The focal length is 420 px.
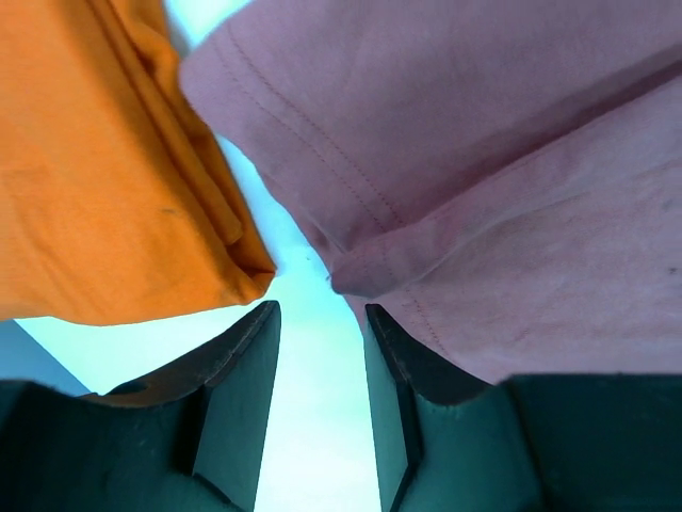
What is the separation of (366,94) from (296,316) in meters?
0.106

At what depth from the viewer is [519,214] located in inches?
5.28

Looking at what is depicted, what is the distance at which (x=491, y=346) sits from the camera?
0.548ft

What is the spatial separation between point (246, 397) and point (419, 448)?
50 millimetres

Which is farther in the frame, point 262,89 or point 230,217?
point 230,217

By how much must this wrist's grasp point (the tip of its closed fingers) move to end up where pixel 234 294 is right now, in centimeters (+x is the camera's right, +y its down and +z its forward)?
(-3.4, -0.5, 1.1)

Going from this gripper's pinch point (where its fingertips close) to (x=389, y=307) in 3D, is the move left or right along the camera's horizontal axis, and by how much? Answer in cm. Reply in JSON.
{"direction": "right", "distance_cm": 2.7}

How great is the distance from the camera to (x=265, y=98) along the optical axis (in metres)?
0.129

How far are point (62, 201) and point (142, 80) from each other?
0.072m

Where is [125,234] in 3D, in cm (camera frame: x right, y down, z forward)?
(-7.9, -1.1, 15.4)

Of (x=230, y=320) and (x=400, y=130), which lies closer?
(x=400, y=130)

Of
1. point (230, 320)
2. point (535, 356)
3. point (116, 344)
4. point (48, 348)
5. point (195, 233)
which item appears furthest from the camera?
point (48, 348)

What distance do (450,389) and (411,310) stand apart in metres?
0.096

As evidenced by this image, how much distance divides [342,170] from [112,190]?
0.262 feet

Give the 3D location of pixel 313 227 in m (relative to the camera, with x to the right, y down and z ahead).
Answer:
(-0.009, -0.013, 0.156)

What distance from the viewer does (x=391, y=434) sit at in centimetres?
8.4

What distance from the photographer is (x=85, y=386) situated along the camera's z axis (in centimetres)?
29.9

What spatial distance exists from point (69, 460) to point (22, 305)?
21.0 centimetres

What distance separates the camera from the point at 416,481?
68 millimetres

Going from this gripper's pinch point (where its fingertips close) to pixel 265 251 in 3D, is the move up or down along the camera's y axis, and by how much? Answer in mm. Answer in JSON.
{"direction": "up", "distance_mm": 22}

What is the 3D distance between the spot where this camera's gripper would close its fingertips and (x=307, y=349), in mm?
63

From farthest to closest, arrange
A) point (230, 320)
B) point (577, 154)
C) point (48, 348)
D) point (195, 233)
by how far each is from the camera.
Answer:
1. point (48, 348)
2. point (230, 320)
3. point (195, 233)
4. point (577, 154)

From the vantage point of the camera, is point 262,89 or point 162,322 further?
point 162,322

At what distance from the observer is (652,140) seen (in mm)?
111

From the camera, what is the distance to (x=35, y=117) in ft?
0.465

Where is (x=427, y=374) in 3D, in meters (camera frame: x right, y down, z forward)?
(0.018, 0.022, 0.082)

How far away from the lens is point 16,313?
214 millimetres
